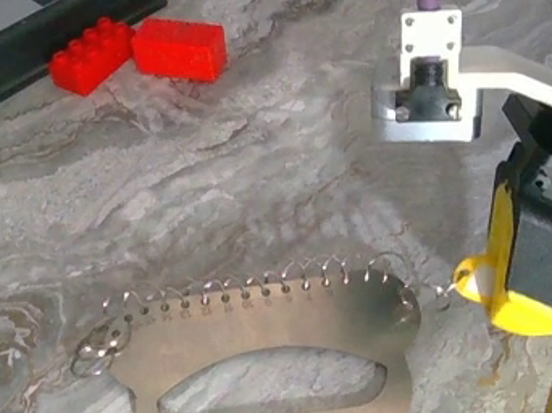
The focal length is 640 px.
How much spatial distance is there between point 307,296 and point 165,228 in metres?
0.090

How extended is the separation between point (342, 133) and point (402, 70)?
174 mm

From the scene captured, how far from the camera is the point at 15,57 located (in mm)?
431

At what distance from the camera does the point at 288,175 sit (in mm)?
379

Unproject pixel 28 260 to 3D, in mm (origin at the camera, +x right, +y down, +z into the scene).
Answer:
(-138, 30, 345)

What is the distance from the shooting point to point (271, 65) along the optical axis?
449 mm

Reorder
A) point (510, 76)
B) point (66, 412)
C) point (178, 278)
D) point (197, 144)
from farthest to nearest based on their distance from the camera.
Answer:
point (197, 144)
point (178, 278)
point (66, 412)
point (510, 76)

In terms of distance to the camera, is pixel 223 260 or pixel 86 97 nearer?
pixel 223 260

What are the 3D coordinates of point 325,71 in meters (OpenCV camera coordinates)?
(0.034, -0.094, 0.442)

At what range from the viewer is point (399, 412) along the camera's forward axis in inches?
11.23

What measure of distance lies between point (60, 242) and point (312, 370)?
0.517ft

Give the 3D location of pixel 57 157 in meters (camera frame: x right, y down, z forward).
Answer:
(-0.142, -0.032, 0.398)

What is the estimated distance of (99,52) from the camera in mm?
439

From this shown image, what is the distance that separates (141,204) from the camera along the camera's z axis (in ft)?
1.210

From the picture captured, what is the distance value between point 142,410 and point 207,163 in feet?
0.513

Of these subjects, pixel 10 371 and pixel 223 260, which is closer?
pixel 10 371

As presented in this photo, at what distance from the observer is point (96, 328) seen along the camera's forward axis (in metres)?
0.316

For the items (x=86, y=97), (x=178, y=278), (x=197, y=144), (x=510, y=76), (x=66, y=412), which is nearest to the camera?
(x=510, y=76)

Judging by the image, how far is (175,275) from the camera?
1.102 feet

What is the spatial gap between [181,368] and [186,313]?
0.097 feet

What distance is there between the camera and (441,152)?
0.386 meters

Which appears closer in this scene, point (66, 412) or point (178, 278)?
point (66, 412)

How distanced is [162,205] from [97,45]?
15.1 centimetres
